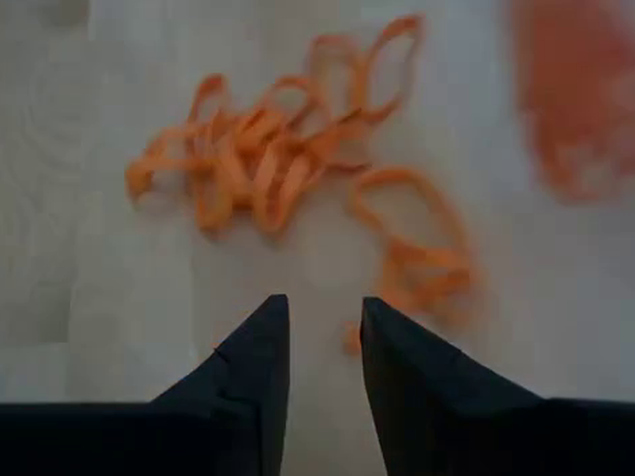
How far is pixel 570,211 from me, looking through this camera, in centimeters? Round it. About 21 centimeters.
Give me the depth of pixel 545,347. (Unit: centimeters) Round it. Around 17 centimeters.
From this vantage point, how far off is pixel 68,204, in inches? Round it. I'd estimate 6 inches.
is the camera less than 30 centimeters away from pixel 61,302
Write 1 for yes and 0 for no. 1
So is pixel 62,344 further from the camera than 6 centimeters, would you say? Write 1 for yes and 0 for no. 1
